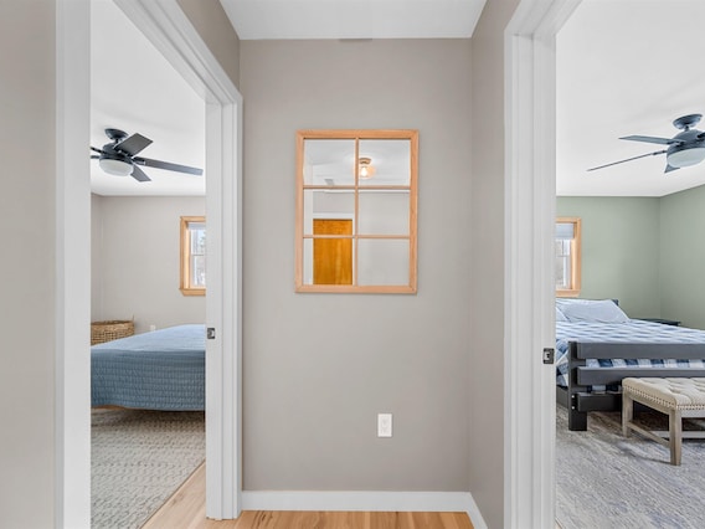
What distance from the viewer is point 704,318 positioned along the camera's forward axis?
210 inches

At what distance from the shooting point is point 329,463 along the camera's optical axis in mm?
2148

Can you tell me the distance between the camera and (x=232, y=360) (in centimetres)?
204

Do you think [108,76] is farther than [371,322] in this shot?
Yes

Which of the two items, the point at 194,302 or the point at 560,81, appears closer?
the point at 560,81

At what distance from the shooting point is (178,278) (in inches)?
247

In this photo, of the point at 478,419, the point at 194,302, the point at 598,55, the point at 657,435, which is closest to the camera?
the point at 478,419

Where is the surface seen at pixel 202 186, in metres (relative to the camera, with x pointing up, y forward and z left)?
(1.03, 5.63, 1.99)

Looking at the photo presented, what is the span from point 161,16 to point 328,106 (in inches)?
36.5

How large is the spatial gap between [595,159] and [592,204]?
2.08m

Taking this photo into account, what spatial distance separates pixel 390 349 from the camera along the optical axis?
2.15 meters

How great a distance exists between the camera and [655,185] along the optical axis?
537 cm

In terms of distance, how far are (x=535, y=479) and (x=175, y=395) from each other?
2.66 meters

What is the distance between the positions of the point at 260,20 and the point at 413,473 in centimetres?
235

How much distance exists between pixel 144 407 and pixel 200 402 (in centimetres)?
44

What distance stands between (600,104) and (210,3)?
2648 millimetres

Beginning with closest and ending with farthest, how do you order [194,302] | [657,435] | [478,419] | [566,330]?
[478,419]
[657,435]
[566,330]
[194,302]

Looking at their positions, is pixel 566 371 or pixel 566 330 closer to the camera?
pixel 566 371

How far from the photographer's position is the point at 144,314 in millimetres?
6334

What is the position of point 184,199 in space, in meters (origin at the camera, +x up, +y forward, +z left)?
(0.97, 6.28, 2.49)

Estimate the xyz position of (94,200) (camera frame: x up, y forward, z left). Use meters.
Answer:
(0.91, 6.10, 3.68)

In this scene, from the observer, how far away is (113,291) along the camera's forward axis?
6.33 metres

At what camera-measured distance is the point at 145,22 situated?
53.9 inches
